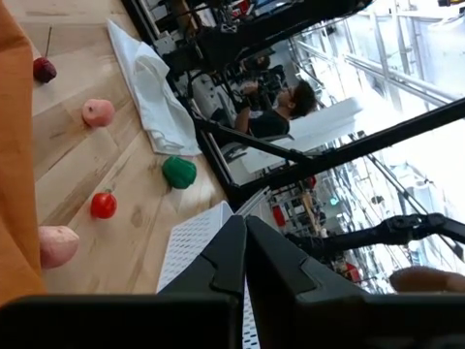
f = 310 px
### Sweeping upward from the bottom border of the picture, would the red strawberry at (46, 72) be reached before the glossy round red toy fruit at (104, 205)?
no

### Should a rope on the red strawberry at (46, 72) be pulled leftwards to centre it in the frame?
no

